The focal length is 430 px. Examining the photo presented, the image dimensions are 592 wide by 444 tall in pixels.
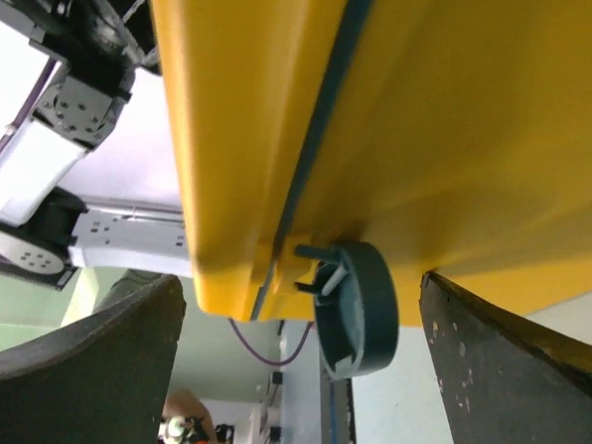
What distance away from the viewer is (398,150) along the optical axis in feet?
0.285

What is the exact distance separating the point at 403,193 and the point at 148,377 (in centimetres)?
8.1

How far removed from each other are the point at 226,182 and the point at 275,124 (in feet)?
0.079

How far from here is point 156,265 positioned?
557mm

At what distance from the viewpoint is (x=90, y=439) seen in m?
0.083

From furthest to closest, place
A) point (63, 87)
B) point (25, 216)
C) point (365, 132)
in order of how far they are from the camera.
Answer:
point (25, 216)
point (63, 87)
point (365, 132)

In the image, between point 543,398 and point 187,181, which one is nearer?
point 543,398

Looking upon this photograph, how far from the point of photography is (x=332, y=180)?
0.313 ft

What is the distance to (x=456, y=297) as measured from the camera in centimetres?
11.4

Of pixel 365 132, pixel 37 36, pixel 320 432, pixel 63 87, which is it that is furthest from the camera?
pixel 320 432

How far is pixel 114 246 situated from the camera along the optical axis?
530 mm

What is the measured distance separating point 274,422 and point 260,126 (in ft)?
3.308

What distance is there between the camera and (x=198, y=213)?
11.0 centimetres

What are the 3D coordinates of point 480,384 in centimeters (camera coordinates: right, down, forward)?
(4.3, 3.8, 9.7)

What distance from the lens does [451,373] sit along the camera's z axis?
11.6 cm

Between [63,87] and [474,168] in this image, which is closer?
[474,168]

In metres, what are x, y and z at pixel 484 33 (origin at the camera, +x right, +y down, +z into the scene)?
(0.028, -0.028, 0.064)

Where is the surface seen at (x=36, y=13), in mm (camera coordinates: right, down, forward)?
(-176, -141, 291)

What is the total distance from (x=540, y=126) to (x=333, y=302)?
77 millimetres

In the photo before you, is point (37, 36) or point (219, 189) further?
point (37, 36)

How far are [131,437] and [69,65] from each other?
0.307 meters

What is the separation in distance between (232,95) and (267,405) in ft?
3.493

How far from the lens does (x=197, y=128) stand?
0.264ft
